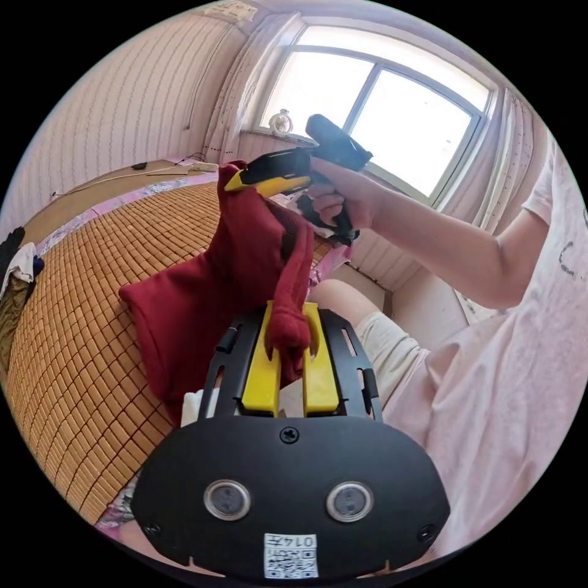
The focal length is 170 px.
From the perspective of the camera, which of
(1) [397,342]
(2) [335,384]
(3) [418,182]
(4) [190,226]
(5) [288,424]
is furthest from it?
(3) [418,182]

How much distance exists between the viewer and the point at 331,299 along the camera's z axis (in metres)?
0.406

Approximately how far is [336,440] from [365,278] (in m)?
1.814

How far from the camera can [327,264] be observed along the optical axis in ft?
2.048

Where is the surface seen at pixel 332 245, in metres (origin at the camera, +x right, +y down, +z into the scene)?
(0.151, -0.227, 0.683)

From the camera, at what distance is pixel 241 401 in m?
0.061

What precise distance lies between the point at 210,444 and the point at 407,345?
298 millimetres

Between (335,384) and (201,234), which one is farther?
(201,234)

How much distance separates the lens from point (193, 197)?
2.032 feet

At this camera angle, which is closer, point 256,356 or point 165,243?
point 256,356

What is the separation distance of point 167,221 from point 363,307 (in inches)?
26.08

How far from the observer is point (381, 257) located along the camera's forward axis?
148.7 centimetres

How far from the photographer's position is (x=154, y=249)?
37.0cm

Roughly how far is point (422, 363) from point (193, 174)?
1400 millimetres

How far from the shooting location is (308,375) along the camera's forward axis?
2.86 inches

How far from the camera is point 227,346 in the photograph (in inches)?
3.20

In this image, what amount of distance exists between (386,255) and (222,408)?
1.707 metres

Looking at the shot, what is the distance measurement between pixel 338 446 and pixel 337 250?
734 mm

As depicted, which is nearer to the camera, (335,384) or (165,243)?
(335,384)

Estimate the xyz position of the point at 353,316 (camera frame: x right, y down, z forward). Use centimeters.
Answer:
(11.7, 3.2, 33.5)

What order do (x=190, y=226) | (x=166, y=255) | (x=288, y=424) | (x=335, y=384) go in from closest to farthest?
(x=288, y=424)
(x=335, y=384)
(x=166, y=255)
(x=190, y=226)

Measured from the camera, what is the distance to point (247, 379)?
6.9 cm

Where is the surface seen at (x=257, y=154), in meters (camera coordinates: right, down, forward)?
(-0.384, -1.466, 1.338)
